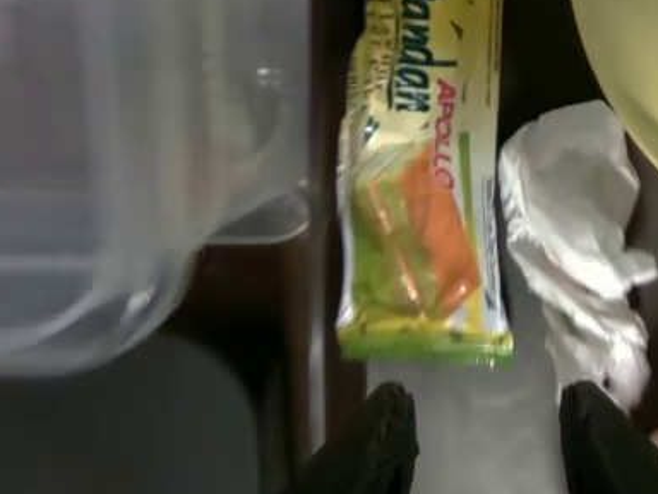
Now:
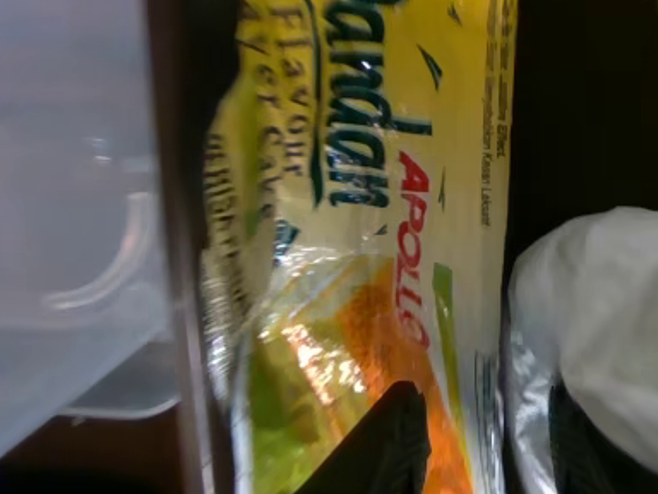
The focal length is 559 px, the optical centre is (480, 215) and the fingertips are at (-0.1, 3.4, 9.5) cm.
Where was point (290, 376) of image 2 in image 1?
[369, 213]
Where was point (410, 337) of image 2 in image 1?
[441, 184]
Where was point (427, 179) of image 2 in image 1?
[454, 90]
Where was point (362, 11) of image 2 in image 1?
[418, 2]
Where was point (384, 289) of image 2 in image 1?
[425, 159]
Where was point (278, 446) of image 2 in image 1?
[365, 249]
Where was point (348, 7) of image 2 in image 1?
[412, 0]
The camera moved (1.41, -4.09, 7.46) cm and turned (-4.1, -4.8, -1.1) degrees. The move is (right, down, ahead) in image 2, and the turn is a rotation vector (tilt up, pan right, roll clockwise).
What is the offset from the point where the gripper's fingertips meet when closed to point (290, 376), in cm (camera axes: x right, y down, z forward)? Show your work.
In image 1: (369, 213)
Lens distortion: small
With the camera's turn undone = (369, 213) rotated by (4.1, 4.8, 1.1) degrees = (417, 172)
Parallax in y = 172 - 376 = -204 px
Pixels from centre = 172 - 215 = -43 px
Depth = (focal length * move down - pixels from centre * move ahead) / parallax = (559 * (-4.09) - (-43) * 7.46) / (-204) = (-2286.31 - (-320.78)) / (-204) = -1965.53 / (-204) = 9.6 cm
Right of the camera = (x - centre x) * depth / focal length = (290 - 480) * 9.6 / 559 = -3.3 cm
Down from the camera = (y - centre y) * depth / focal length = (376 - 215) * 9.6 / 559 = 2.8 cm
Offset = (right, down, depth) - fingertips = (-3.3, 2.8, 9.6) - (-0.1, 3.4, 9.5) = (-3.2, -0.6, 0.1) cm
Between the fingers? maybe
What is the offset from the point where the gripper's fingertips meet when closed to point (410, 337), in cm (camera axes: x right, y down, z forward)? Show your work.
In image 1: (441, 184)
Lens distortion: small
With the camera's turn undone = (441, 184) rotated by (4.1, 4.8, 1.1) degrees = (489, 143)
Parallax in y = 143 - 337 = -194 px
Pixels from centre = 143 - 215 = -72 px
Depth = (focal length * move down - pixels from centre * move ahead) / parallax = (559 * (-4.09) - (-72) * 7.46) / (-194) = (-2286.31 - (-537.12)) / (-194) = -1749.19 / (-194) = 9.0 cm
Right of the camera = (x - centre x) * depth / focal length = (410 - 480) * 9.0 / 559 = -1.1 cm
Down from the camera = (y - centre y) * depth / focal length = (337 - 215) * 9.0 / 559 = 2.0 cm
Offset = (right, down, depth) - fingertips = (-1.1, 2.0, 9.0) - (-0.1, 3.4, 9.5) = (-1.0, -1.4, -0.5) cm
Between the fingers? maybe
